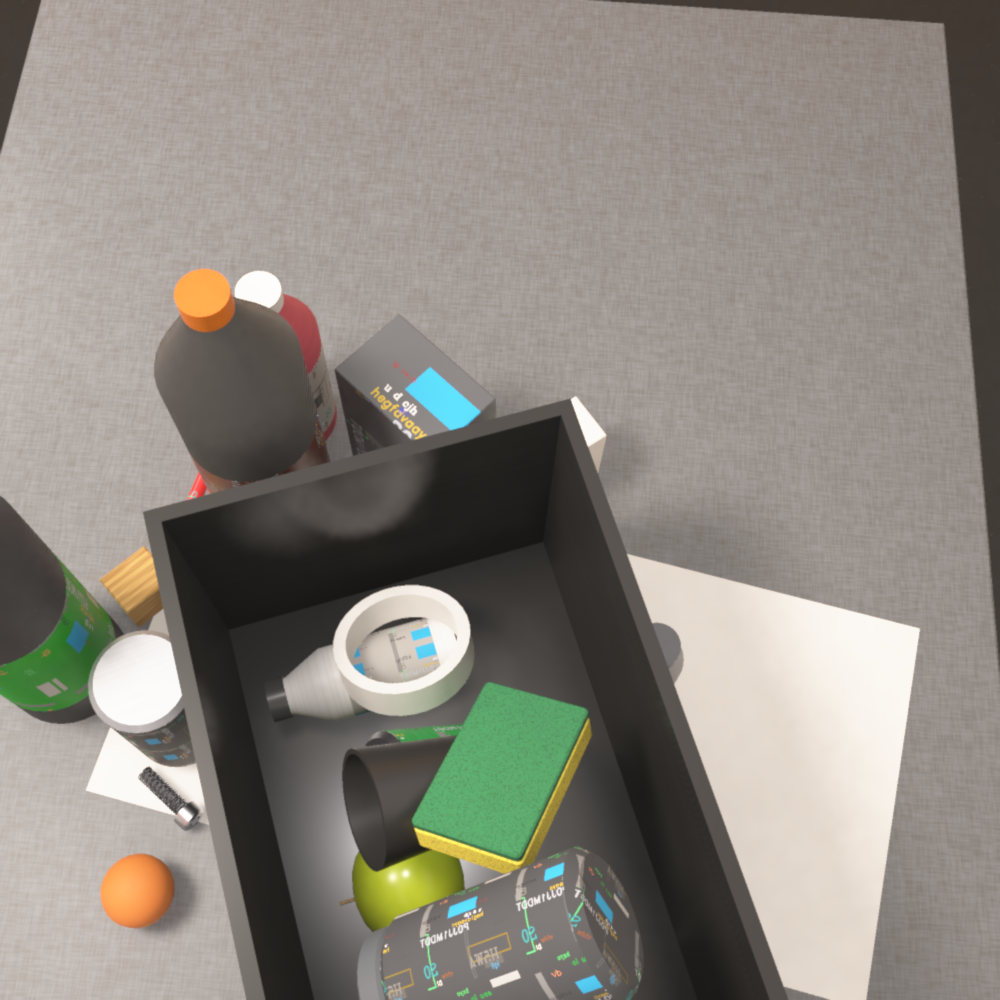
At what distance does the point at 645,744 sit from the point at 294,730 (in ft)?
0.88

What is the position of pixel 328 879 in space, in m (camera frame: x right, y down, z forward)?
(-0.117, 0.259, 0.863)

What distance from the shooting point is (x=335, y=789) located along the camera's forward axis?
2.907 feet

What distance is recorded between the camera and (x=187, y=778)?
89.0 cm

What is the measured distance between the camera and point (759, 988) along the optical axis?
652 millimetres

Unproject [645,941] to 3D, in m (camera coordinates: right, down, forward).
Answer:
(0.098, 0.297, 0.851)

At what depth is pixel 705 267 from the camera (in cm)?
106.0

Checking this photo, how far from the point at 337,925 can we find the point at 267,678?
17.9cm

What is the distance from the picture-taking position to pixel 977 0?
2392 mm

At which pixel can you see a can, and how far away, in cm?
[143, 697], 78.8 cm

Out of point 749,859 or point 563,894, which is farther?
point 749,859

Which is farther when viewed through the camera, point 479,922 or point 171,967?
point 171,967

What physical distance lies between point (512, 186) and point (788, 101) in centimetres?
26.4

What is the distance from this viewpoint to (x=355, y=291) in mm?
1045

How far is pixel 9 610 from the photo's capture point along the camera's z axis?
0.71 m

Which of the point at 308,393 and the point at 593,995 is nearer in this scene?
the point at 593,995

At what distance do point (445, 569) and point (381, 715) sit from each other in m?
0.12

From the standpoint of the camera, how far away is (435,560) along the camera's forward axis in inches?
36.44
